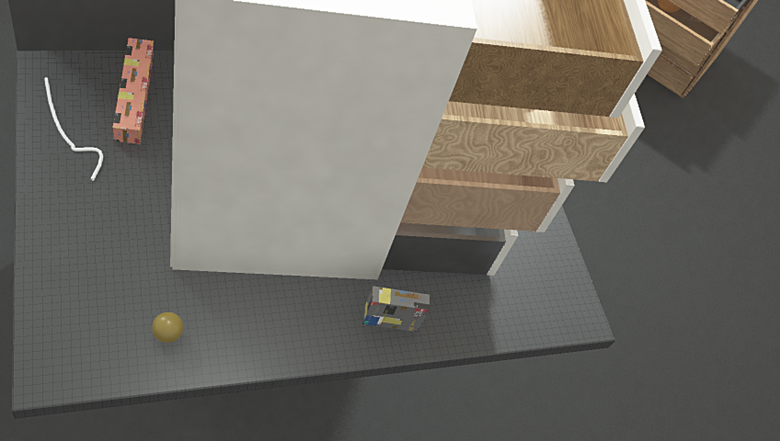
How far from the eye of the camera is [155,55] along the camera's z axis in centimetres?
154.0

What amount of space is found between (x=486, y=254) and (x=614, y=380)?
1.047 meters

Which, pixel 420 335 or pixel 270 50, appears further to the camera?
pixel 420 335

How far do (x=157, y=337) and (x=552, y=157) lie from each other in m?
0.601

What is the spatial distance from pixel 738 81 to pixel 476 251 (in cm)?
209.7

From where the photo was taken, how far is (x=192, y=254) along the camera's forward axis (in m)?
1.274

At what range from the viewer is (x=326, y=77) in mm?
988

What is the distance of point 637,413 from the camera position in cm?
220.3

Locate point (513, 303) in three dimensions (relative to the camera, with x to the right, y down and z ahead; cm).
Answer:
(20.1, 13.5, 140.3)

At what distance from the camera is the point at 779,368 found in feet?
7.809

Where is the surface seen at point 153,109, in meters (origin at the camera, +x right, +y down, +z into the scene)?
(-0.403, -0.188, 1.470)

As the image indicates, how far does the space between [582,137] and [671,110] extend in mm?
1903

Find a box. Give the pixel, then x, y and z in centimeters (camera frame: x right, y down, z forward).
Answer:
(395, 309), at (0.9, 13.1, 127.9)

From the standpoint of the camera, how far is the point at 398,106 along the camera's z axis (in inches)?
40.81

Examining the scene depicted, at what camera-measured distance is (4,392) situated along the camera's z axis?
1.892 meters

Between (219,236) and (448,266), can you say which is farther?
(448,266)

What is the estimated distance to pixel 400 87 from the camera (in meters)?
1.010

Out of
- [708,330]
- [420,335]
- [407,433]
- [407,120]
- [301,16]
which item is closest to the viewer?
[301,16]
